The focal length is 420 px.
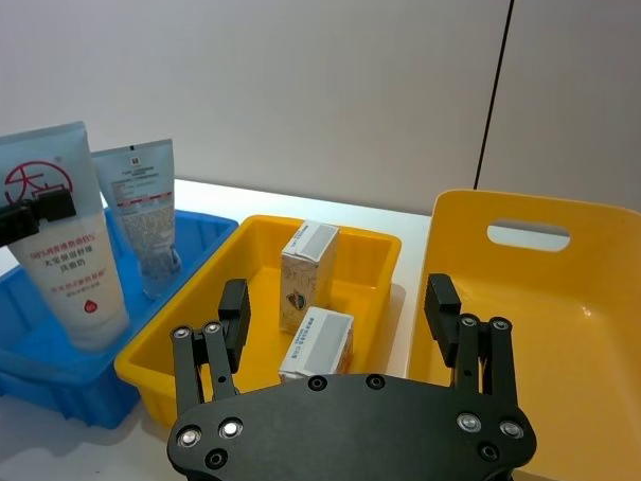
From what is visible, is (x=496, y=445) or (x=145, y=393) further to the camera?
(x=145, y=393)

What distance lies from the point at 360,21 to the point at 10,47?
23.60 inches

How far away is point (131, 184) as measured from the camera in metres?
0.39

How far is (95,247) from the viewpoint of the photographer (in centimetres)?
30.9

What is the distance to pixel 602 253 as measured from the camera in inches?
15.18

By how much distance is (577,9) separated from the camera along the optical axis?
0.42 metres

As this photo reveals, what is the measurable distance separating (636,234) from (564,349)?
119 mm

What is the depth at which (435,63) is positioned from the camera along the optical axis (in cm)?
48.5

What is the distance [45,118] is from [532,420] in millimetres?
869

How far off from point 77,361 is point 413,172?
447mm

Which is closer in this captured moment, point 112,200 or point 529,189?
point 112,200

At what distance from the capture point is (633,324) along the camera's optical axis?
34.9cm

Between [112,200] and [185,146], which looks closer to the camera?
[112,200]

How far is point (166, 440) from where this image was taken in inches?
12.73

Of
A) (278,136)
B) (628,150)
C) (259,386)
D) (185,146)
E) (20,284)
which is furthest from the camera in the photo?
(185,146)

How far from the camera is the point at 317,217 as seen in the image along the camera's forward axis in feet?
1.95

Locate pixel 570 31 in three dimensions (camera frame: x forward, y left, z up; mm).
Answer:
(426, -259, 217)

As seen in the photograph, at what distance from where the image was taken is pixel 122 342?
0.32 m

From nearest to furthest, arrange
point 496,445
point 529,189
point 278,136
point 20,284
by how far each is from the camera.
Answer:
point 496,445, point 20,284, point 529,189, point 278,136

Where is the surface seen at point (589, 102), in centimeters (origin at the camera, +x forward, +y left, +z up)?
(45.0, -29.5, 15.2)

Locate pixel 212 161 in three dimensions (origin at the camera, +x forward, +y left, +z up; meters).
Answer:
(0.676, 0.175, 0.128)

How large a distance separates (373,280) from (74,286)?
28.3cm

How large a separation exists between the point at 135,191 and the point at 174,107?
0.31 metres
